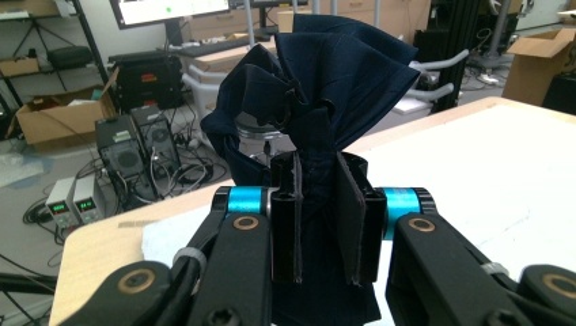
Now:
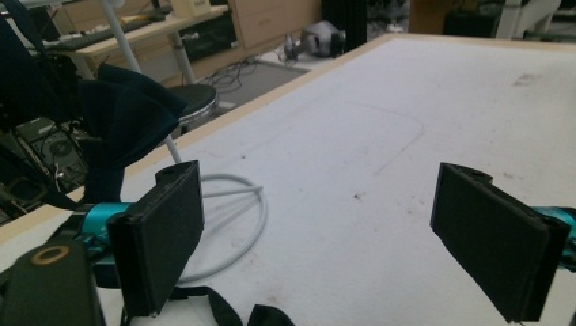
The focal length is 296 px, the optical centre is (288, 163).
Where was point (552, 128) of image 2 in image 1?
out of view
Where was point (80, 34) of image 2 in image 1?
[199, 43]
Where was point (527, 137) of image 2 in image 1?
out of view
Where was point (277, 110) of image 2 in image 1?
[380, 158]
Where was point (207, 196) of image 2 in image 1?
hidden
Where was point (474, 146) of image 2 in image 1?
out of view
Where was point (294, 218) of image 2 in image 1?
hidden
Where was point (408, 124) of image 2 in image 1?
[512, 203]
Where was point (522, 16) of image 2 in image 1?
out of view
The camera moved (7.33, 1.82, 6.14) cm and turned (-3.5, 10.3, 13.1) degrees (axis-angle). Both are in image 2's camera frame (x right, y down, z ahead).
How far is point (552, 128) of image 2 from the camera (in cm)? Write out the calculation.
Match in image 1: out of view, so can't triangulate
Estimated depth ≈ 33.0 cm
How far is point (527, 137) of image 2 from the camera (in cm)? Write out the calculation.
Match in image 1: out of view, so can't triangulate
Estimated depth ≈ 32.4 cm
